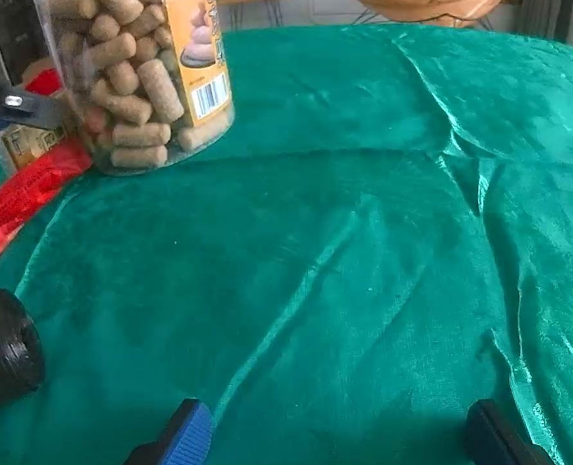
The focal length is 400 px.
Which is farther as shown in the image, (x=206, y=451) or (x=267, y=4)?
(x=267, y=4)

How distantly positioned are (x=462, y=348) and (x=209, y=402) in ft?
0.28

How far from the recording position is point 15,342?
117 millimetres

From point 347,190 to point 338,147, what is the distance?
0.04m

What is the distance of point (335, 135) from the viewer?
0.23 metres

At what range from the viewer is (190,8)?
0.611 feet

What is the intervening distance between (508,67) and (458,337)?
1.055 ft

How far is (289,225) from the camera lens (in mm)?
172

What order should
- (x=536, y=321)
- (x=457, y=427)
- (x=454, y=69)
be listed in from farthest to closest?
1. (x=454, y=69)
2. (x=536, y=321)
3. (x=457, y=427)

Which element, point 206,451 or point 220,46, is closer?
point 206,451

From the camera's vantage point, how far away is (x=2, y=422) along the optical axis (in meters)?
0.12

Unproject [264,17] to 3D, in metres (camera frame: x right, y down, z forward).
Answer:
(-0.182, -1.438, 2.381)

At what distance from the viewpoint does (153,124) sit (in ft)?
0.70

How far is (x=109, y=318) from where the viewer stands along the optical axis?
147 millimetres

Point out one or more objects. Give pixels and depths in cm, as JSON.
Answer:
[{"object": "green cloth", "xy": [405, 260], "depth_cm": 15.0}]

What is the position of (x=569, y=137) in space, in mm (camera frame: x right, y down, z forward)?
(190, -75, 220)

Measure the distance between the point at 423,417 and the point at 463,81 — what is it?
280 millimetres

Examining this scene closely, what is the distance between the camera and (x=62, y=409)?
0.12 meters
